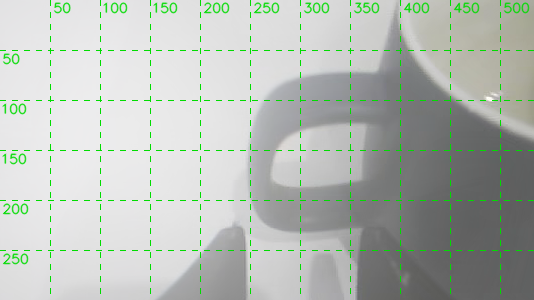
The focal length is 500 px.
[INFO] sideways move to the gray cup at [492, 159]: Right: 32 millimeters.
